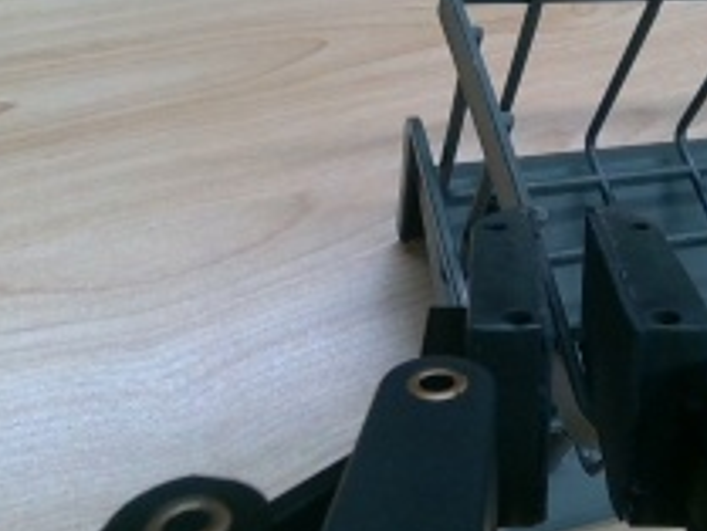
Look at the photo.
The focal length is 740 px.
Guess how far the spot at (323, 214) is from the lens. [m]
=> About 0.227 m.
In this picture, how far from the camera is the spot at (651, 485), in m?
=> About 0.077 m.
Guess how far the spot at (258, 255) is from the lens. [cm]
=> About 22.0 cm.
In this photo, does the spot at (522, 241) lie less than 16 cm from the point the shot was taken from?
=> Yes.
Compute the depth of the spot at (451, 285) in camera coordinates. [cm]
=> About 17.2 cm.
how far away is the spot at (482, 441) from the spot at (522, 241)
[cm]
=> About 3.6 cm.
